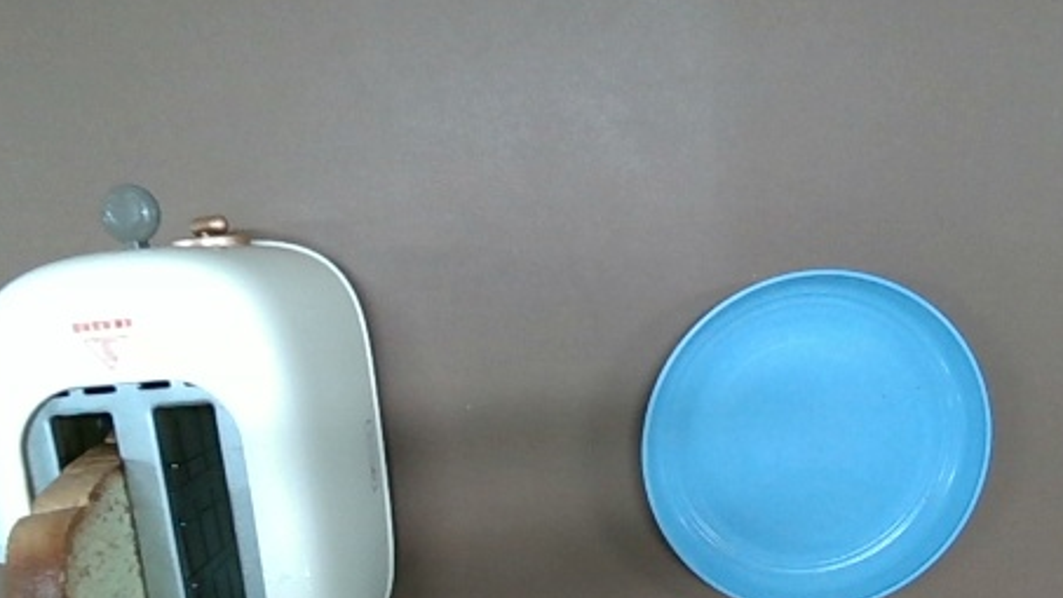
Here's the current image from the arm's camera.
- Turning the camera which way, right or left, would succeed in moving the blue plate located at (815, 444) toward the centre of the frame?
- right
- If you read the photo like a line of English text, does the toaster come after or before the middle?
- before
